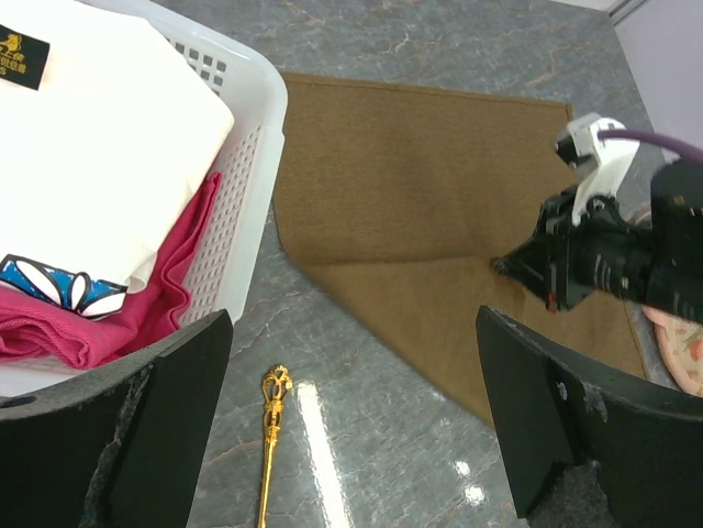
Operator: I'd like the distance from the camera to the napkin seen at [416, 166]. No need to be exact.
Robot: It's about 50 cm away.
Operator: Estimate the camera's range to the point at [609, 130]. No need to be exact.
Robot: It's 31 cm away.
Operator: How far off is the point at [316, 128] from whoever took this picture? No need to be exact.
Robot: The depth is 46 cm.
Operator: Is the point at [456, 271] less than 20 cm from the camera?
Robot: No
